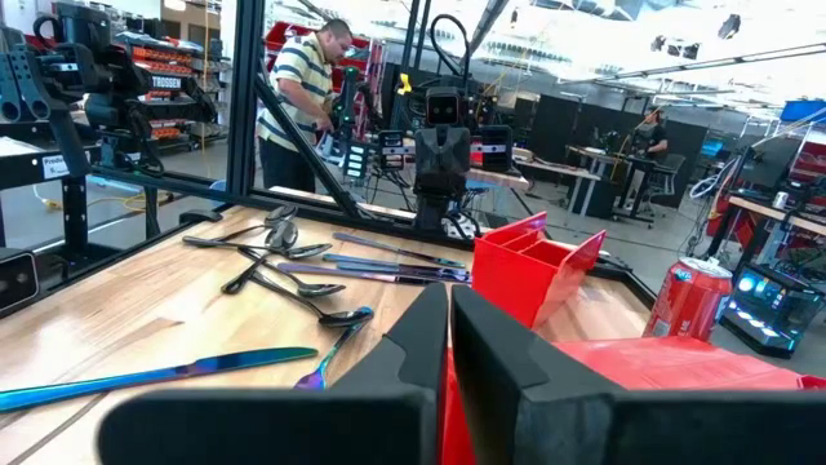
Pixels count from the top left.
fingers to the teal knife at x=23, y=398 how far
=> 34.2 centimetres
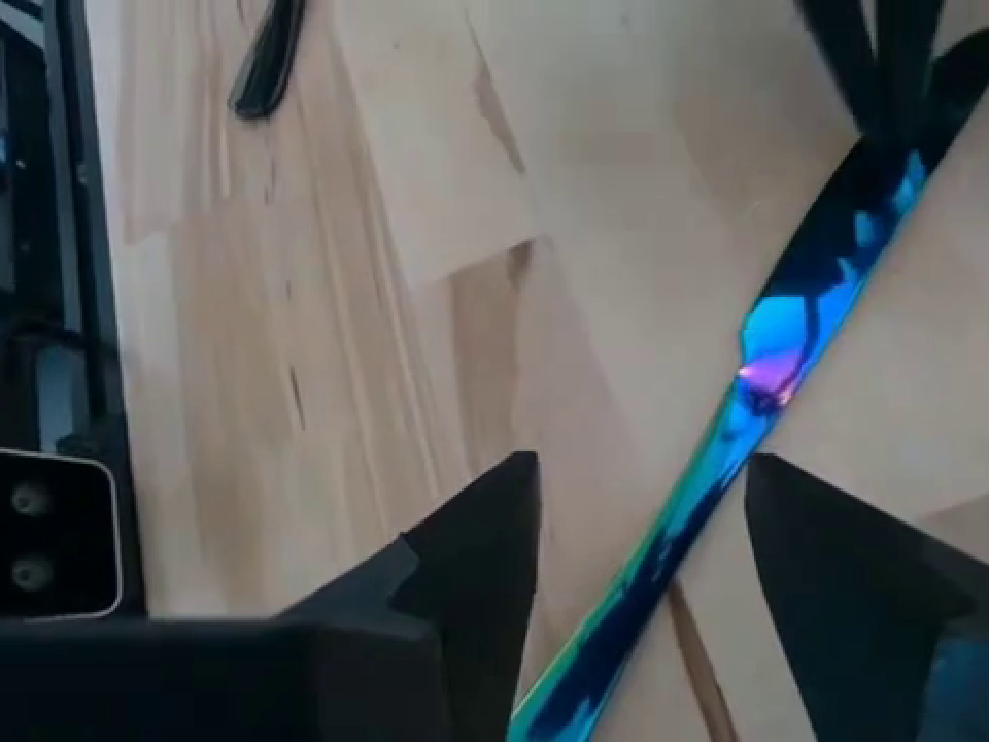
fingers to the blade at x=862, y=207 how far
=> 9.7 centimetres
